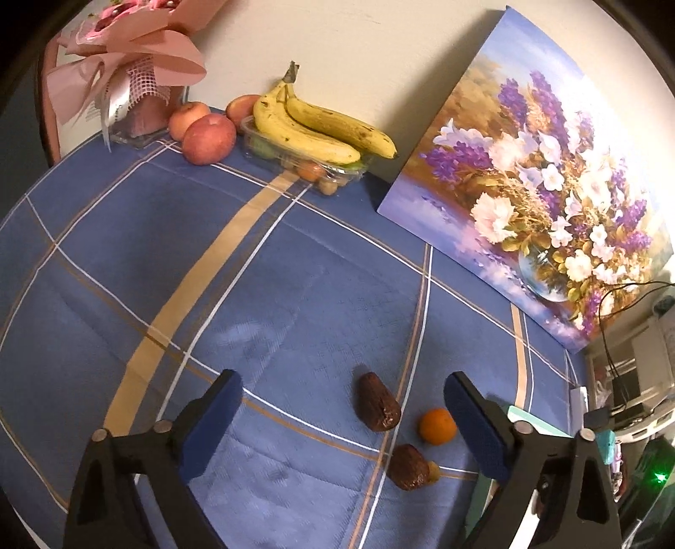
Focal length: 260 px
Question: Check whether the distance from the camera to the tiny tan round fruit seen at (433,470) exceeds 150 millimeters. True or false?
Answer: True.

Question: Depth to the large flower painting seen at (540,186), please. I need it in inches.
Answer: 10.3 inches.

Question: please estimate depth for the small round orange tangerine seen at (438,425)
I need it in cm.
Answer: 21.1 centimeters.

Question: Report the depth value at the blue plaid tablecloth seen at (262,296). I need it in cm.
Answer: 23.7 centimeters.

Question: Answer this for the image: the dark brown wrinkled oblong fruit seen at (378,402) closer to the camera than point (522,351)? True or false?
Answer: True.

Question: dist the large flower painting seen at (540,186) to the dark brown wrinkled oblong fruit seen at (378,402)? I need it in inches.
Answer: 14.0 inches.

